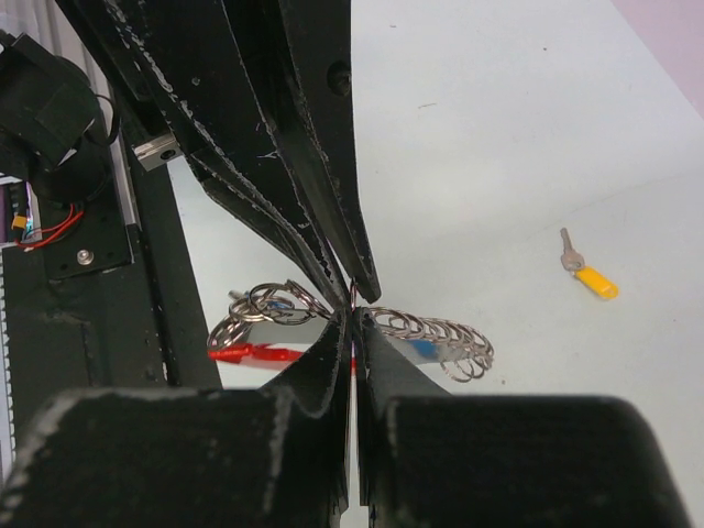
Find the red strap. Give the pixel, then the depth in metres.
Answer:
(251, 354), 0.166 metres

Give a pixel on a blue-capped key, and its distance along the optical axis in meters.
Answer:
(418, 348), 0.189 meters

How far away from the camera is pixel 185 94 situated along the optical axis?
0.11 m

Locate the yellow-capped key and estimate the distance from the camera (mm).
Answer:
(594, 282), 450 mm

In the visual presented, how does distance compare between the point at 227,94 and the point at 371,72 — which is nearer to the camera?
the point at 227,94

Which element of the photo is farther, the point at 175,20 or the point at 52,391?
the point at 52,391

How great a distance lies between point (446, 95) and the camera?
1.763 feet

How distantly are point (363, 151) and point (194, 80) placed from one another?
1.291 feet

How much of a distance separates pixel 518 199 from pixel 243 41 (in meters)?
0.43

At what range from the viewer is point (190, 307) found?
397mm

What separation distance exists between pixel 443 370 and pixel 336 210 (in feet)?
0.97

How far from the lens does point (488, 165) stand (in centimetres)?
50.4

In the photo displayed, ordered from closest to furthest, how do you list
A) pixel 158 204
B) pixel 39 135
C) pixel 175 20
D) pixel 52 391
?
pixel 175 20
pixel 39 135
pixel 52 391
pixel 158 204

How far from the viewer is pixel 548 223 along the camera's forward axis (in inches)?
19.03

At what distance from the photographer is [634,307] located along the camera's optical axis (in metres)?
0.46

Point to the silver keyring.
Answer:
[352, 293]

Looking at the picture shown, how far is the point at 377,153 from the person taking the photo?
0.49 metres

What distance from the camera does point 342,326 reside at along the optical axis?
12.0cm

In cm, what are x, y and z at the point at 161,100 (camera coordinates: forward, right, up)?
(12.9, -5.9, 5.0)

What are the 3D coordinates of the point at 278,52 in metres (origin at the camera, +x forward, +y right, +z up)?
(0.117, -0.021, 0.059)

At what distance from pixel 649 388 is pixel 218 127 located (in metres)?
0.48
